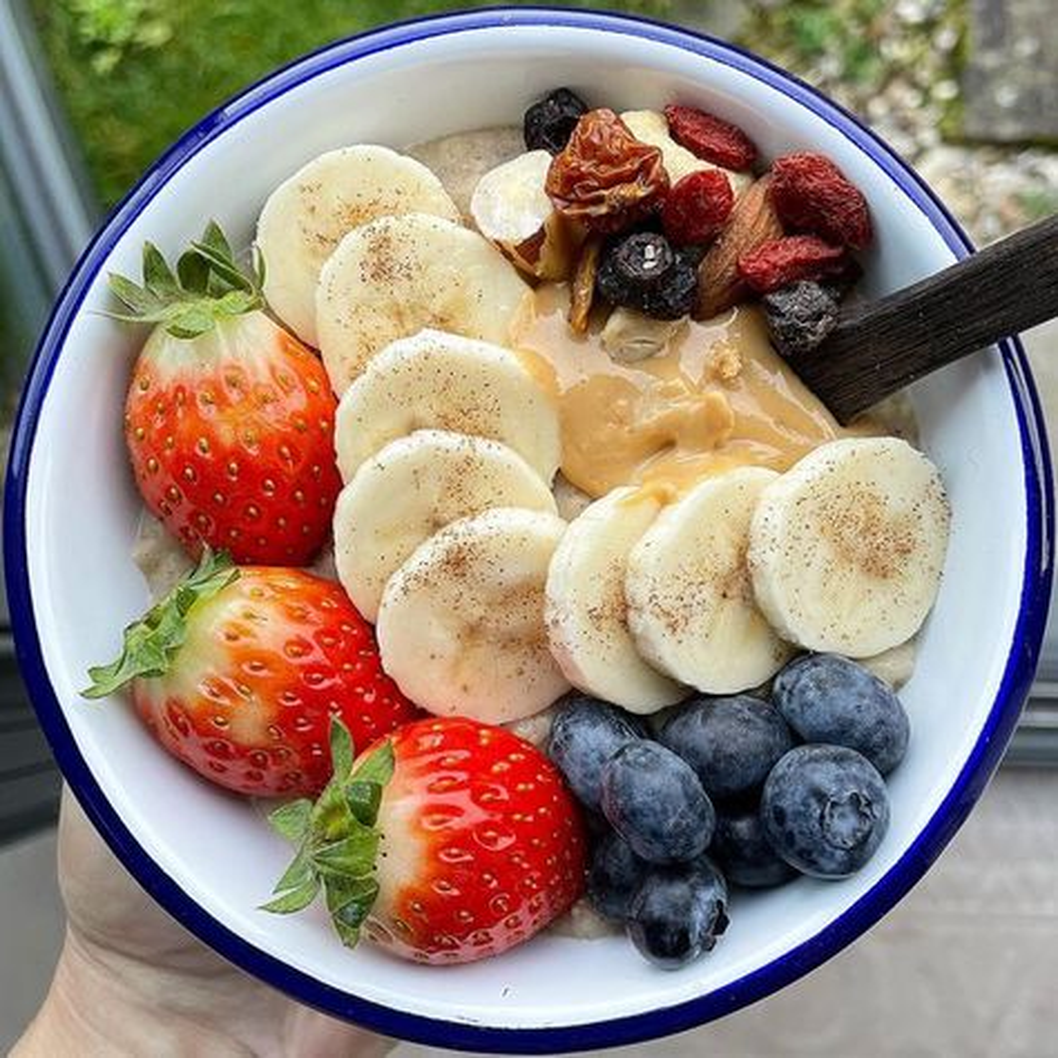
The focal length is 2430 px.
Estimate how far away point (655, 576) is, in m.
0.336
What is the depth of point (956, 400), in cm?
34.6
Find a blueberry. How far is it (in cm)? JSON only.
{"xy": [842, 708], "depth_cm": 33.2}
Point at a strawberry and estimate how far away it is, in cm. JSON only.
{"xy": [226, 411], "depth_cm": 34.1}
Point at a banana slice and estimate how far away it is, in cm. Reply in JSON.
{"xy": [704, 590], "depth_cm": 34.0}
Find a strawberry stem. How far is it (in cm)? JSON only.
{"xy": [335, 838], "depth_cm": 32.7}
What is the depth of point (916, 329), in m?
0.337
